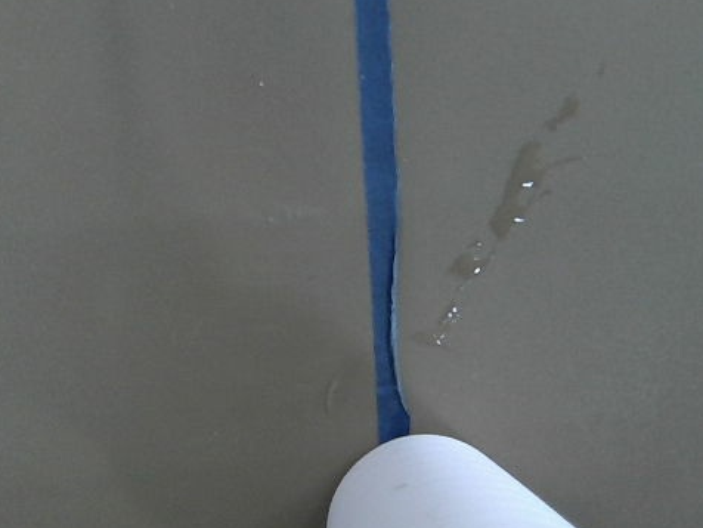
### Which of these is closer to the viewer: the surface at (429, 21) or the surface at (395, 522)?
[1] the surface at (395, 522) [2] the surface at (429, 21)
[1] the surface at (395, 522)

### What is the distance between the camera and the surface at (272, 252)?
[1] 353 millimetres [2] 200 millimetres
[2] 200 millimetres

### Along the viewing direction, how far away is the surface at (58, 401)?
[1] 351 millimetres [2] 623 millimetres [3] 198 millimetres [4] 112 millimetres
[3] 198 millimetres

